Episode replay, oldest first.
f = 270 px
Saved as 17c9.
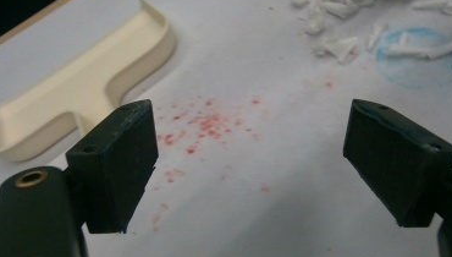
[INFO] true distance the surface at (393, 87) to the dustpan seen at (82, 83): 9.5 inches
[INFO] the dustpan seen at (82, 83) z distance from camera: 9.5 inches
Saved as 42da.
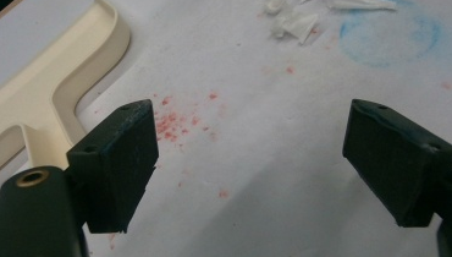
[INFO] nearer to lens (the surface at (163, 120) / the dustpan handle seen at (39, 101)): the surface at (163, 120)
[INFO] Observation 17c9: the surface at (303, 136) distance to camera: 5.7 inches
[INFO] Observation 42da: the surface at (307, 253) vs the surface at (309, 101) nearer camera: the surface at (307, 253)
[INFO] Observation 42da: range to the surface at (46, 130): 7.6 inches
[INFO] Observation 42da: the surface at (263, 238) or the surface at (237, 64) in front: the surface at (263, 238)
